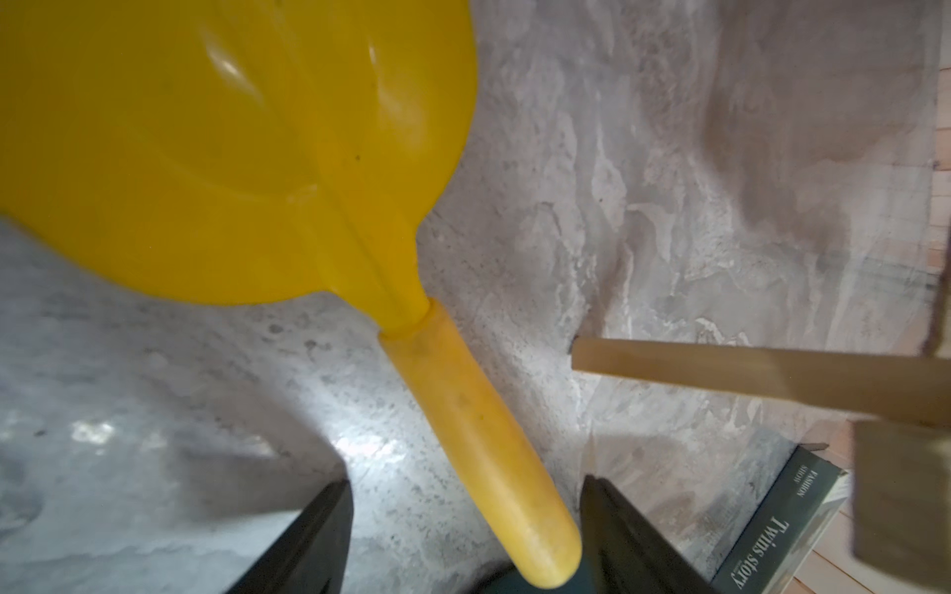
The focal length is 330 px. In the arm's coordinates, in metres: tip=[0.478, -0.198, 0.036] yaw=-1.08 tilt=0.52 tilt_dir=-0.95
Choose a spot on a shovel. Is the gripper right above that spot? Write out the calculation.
Shovel: at (463, 412)
Spot straight below the gripper: (467, 492)
Error right in the image ~ -0.002 m
Error up in the image ~ 0.028 m
Image right, in the arm's axes = (cos(yaw), sin(yaw)) = (cos(-1.08), sin(-1.08)) = (0.471, -0.882)
Image up, in the arm's axes = (-sin(yaw), cos(yaw)) = (0.882, 0.471)
Move = error right * image right + error up * image up = -0.002 * (0.471, -0.882) + 0.028 * (0.882, 0.471) = (0.024, 0.015) m
New position = tip + move = (0.478, -0.198) + (0.024, 0.015) = (0.502, -0.183) m
Length of the move = sqrt(0.024**2 + 0.015**2) = 0.028 m
Lined up (within 0.02 m)? 0.028 >= 0.02, so no
